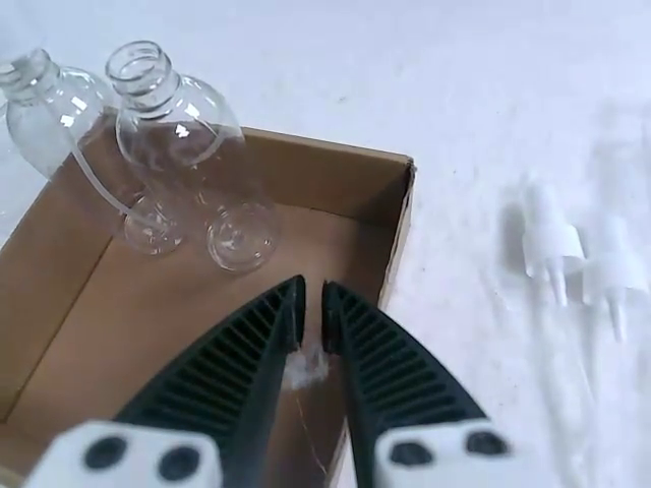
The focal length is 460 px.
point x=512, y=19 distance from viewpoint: 29cm
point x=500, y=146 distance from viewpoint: 24cm
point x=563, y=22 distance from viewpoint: 28cm
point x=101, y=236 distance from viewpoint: 24cm
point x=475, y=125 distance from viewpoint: 25cm
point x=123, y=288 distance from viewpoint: 24cm
